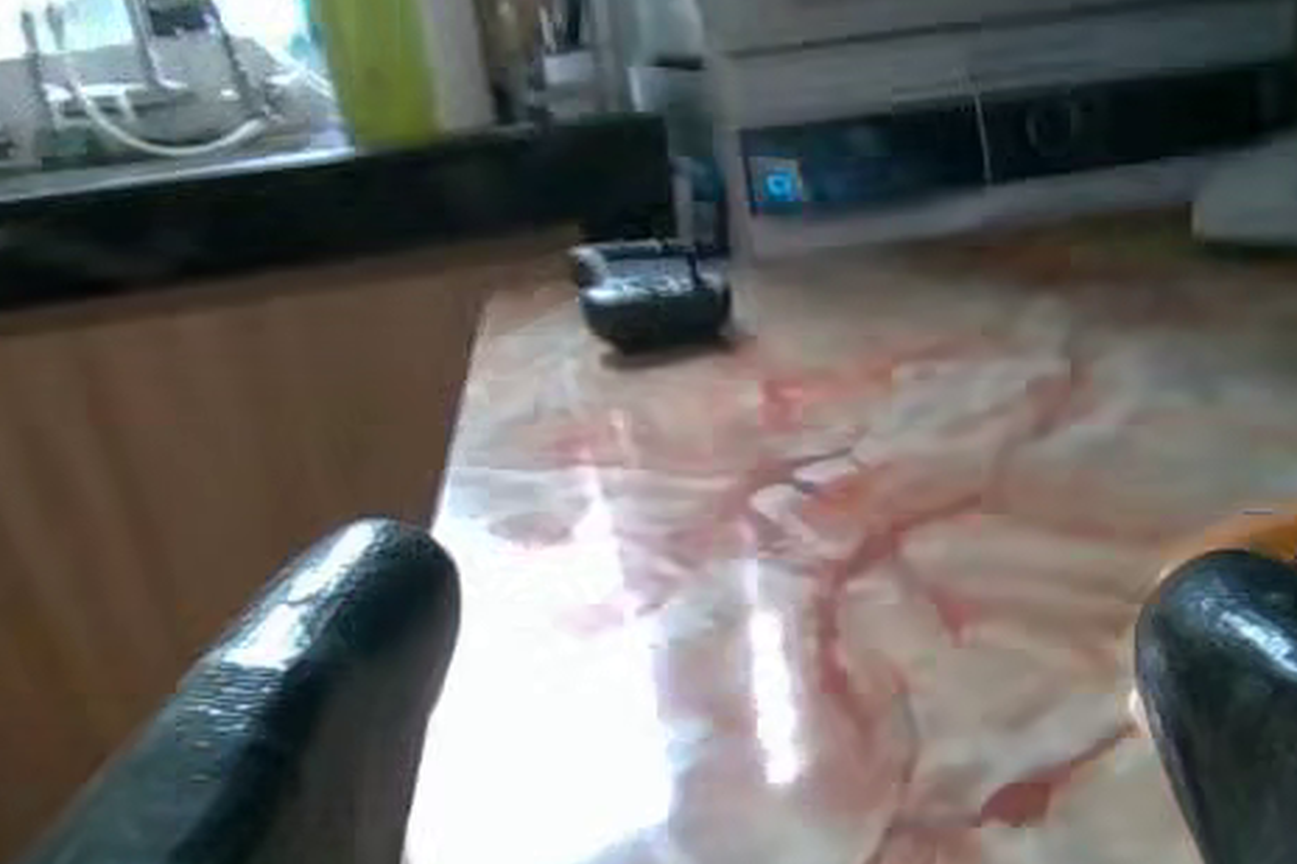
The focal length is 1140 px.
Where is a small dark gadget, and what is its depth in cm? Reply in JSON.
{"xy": [652, 300], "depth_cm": 63.3}
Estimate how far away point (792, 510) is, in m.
0.414
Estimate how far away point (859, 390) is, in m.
0.536
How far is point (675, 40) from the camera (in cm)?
102.8
